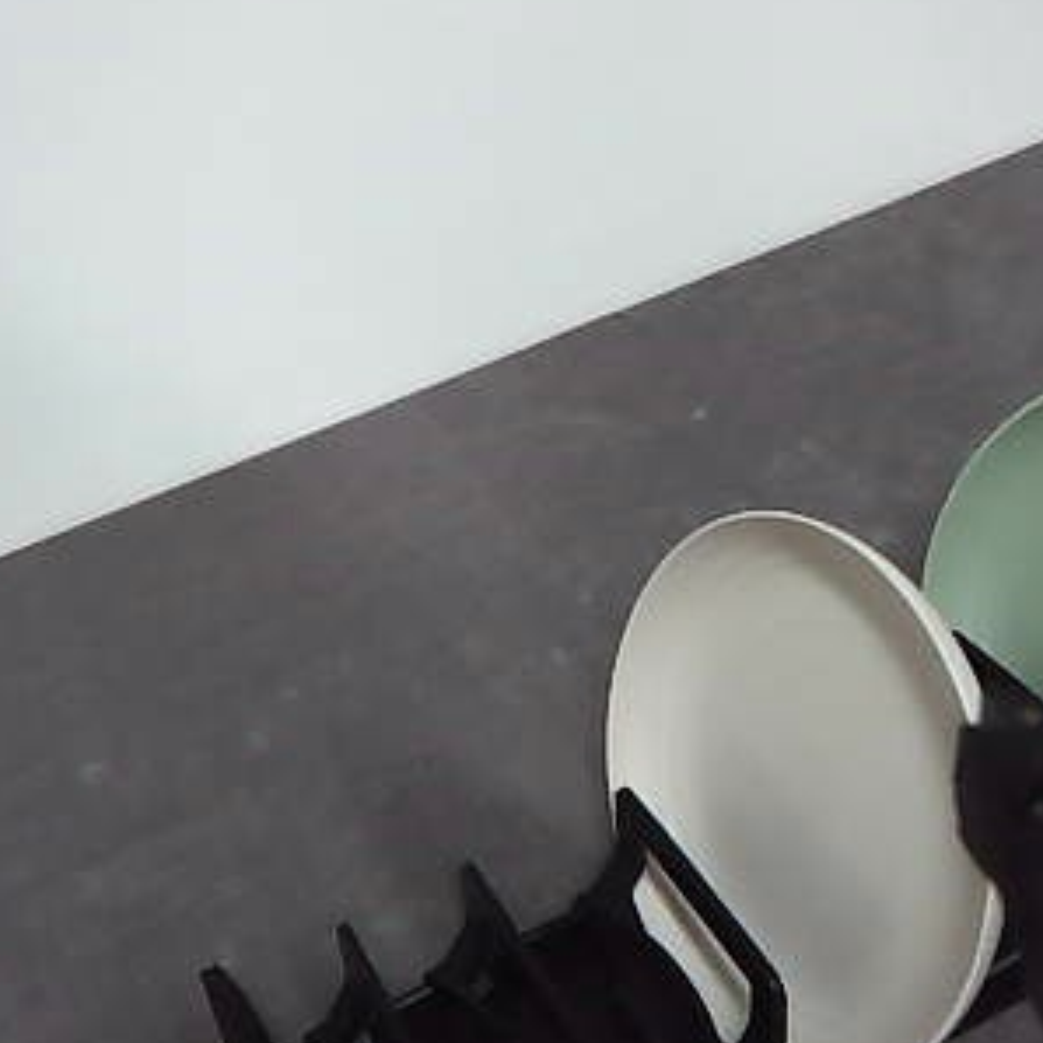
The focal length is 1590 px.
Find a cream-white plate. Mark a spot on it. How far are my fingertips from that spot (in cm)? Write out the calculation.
Where the fingertips would meet: pixel (434, 746), depth ≈ 13.3 cm
Cream-white plate: pixel (796, 694), depth ≈ 58.5 cm
Forward = object depth - fingertip depth = 58.5 - 13.3 = 45.2 cm
Right of the fingertips ≈ 13.3 cm
Down from the fingertips ≈ 7.2 cm
Straight-line distance = √(forward² + right² + down²) = √(45.2² + 13.3² + 7.2²) = 47.7 cm
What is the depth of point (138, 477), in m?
0.942
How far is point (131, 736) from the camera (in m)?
0.786
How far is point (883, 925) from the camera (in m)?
0.538
